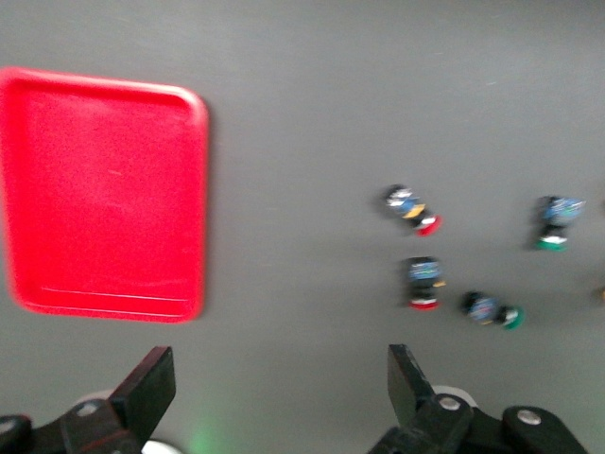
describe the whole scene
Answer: An empty red tray with rounded corners sits on the left of a plain grey surface. To the right are four small, slightly blurry items, two with red ends and two with green ends, plus a bit of something at the right edge. The black gripper fingers come in from the bottom, with a faint green glow on the surface between them.
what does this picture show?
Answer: A wrist camera view looking down at a grey surface with a red tray on the left and a few small multicolored items on the right.
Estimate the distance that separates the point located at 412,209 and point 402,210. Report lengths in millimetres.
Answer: 14
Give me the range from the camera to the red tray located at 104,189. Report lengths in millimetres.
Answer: 513
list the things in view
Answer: A red tray, four small dark and blue items with red or green ends, part of another small item at the right edge, and two black gripper fingers on a grey surface.
